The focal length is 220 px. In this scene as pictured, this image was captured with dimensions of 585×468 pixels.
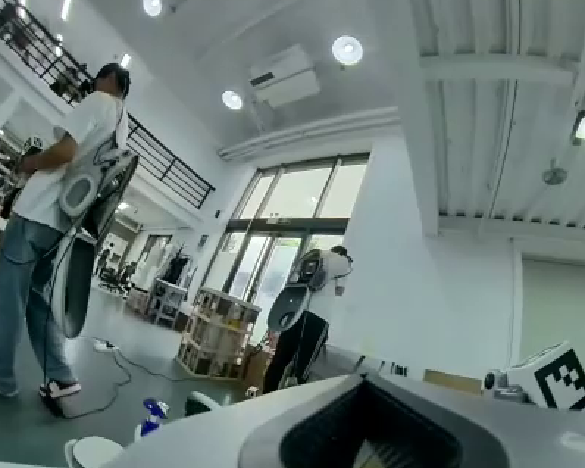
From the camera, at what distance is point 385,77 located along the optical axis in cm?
357.1

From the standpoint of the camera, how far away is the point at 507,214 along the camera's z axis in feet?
5.918

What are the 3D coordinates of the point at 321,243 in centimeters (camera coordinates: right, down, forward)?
(48.3, 15.9, 379.9)

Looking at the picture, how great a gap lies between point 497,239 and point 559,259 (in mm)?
938

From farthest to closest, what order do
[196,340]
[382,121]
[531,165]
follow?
[382,121] > [196,340] > [531,165]

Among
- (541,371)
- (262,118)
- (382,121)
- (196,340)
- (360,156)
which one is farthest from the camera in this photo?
(262,118)

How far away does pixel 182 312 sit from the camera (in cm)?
415.6

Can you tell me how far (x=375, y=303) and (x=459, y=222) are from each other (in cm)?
148.6

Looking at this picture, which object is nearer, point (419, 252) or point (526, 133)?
point (526, 133)

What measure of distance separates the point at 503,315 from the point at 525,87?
217.3 centimetres

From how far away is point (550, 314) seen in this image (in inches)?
49.83

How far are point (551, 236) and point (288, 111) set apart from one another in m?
5.799

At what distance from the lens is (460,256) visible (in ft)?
6.853

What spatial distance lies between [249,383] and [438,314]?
7.371 ft

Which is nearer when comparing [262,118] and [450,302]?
[450,302]

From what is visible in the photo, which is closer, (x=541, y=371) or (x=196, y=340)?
(x=541, y=371)

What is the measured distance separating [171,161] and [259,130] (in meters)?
2.397

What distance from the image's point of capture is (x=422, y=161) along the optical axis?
64.82 inches

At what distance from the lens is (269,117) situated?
572.1 cm

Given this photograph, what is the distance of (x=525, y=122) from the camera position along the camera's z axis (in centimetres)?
100.7

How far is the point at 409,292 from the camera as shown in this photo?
2251mm

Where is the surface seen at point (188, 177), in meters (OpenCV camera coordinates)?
(-2.853, -1.555, 6.155)

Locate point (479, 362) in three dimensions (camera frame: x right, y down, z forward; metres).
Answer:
(1.817, 1.289, 1.433)
